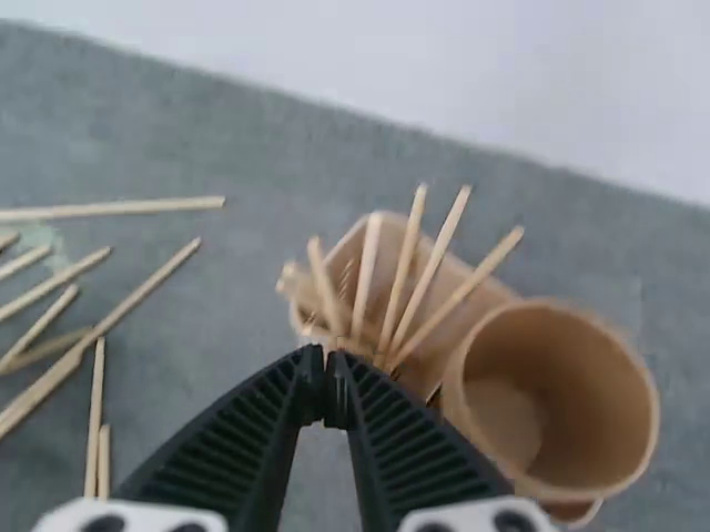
If you stretched a string from the surface at column 446, row 446 straight to the surface at column 91, row 150, how long would it be (centimetres)? No need to be exact.
=> About 41 cm
Which is nearer to us in this shot, the surface at column 584, row 285 or the surface at column 308, row 467?
=> The surface at column 308, row 467
which one closer to camera, the surface at column 446, row 446 or the surface at column 92, row 348?
=> The surface at column 446, row 446
The surface at column 484, row 469 is how far from the camera (centimetres)? No need to be exact.
=> About 8 cm
How far into the scene is the surface at column 91, row 150, counting from the camera (centimetres)? No need to be exact.
=> About 40 cm
Camera-to-surface at column 672, row 128 range (centimetres)? No need to be exact.
=> About 39 cm
So how far is the surface at column 484, row 469 from the surface at column 308, row 467 (centimetres)? No need to be exact.
=> About 28 cm
